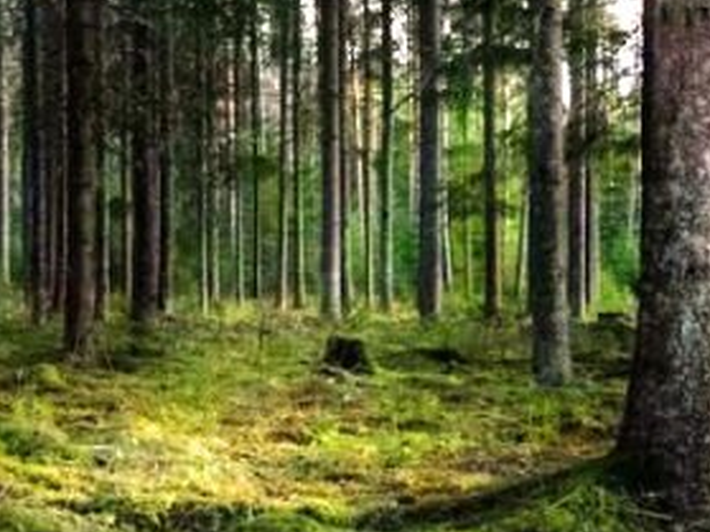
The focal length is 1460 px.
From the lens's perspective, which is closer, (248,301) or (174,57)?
(174,57)

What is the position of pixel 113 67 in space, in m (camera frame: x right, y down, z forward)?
(-2.86, -2.35, 17.06)

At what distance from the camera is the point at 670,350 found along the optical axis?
6580 millimetres

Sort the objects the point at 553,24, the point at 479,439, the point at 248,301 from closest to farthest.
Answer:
the point at 479,439, the point at 553,24, the point at 248,301

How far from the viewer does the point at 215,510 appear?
23.5 ft

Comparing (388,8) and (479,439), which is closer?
(479,439)

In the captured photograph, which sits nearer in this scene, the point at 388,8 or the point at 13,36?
the point at 13,36

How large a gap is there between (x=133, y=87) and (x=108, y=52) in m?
0.74

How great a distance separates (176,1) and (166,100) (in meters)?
3.84

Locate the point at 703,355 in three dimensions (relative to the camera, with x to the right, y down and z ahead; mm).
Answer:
(1488, 379, 6549)

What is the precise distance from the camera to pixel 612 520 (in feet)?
20.9

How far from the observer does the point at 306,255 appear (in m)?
44.2

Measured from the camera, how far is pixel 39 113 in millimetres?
19232

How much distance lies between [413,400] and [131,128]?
529cm

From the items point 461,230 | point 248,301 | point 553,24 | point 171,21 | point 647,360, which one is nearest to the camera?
point 647,360

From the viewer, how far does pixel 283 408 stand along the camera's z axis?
12.4 meters

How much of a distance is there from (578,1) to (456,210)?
6.65 meters

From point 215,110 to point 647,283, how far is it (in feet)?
64.6

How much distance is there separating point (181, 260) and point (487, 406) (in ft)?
76.8

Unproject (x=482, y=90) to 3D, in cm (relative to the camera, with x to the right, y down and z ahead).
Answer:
(207, -290, 2437)

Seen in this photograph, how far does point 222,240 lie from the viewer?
118 ft

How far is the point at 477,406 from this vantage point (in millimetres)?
12757

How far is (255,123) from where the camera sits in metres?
29.4
